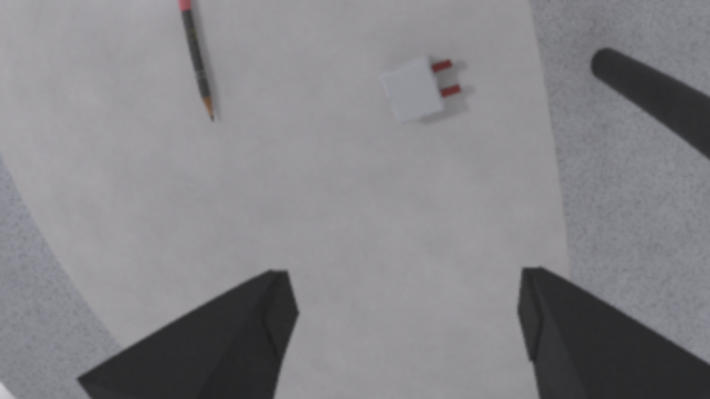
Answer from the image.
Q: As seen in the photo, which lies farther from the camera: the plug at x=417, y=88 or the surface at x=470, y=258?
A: surface at x=470, y=258
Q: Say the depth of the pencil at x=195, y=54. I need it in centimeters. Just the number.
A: 34
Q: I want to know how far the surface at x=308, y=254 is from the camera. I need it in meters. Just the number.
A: 0.44
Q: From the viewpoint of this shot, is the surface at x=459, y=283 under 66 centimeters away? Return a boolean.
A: true
